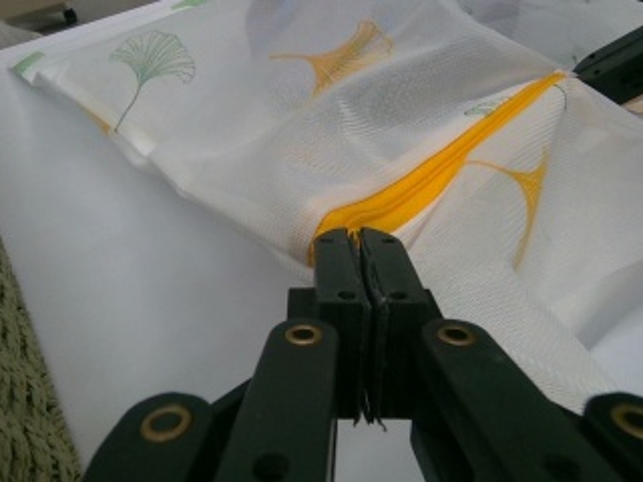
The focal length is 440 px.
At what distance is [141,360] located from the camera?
0.18 m

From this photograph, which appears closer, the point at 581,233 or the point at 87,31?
the point at 581,233

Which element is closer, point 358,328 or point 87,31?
point 358,328

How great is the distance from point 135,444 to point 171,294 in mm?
156

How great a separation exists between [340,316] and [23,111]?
32.7cm

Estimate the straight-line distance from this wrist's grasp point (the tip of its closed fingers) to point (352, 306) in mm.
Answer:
34

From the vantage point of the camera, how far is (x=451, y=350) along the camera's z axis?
67 mm

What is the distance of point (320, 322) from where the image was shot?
75 mm

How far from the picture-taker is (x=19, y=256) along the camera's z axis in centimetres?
21.7

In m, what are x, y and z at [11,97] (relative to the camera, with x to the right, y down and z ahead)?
(-0.231, -0.107, 0.315)

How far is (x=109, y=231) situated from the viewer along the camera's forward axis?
22.7 cm

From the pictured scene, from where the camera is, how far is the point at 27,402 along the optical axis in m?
0.15

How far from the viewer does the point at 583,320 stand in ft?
0.61

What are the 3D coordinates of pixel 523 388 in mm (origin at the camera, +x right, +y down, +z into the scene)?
(27, 20, 58)

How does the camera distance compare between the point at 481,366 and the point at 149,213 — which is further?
the point at 149,213

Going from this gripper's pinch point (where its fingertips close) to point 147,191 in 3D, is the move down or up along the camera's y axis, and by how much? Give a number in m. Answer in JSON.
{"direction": "up", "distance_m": 0.036}

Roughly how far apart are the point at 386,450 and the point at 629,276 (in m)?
0.14

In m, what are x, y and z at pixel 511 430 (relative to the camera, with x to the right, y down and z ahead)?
(0.022, 0.022, 0.051)

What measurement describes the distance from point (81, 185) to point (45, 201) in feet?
0.07

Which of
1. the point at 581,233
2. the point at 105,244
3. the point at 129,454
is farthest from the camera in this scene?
the point at 105,244

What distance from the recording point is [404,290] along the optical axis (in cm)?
8.3

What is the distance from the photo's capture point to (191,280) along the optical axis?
205 millimetres

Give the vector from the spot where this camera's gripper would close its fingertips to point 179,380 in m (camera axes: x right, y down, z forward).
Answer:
(-0.063, 0.049, 0.059)

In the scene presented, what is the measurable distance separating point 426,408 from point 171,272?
162 millimetres

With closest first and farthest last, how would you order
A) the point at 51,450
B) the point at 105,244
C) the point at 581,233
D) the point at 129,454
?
the point at 129,454, the point at 51,450, the point at 581,233, the point at 105,244

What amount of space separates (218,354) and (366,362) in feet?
0.37

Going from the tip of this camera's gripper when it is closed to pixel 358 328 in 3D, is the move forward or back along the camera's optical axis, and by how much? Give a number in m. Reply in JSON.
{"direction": "back", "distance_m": 0.034}
